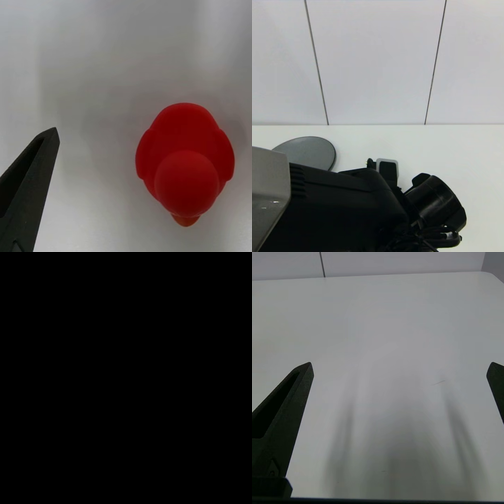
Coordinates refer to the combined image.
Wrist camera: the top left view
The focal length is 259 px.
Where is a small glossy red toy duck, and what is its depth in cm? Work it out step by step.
Position in the image: (185, 162)
Edge pixels: (152, 123), (218, 194)
Span in pixels = √((218 - 152)² + (194 - 123)²) = 97 px
Actual span ≈ 4.4 cm
Depth = focal length · actual span / span in pixels = 259 · 4.4 / 97 = 11.7 cm
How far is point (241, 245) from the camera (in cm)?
13.8
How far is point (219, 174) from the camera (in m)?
0.115
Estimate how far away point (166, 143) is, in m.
0.117
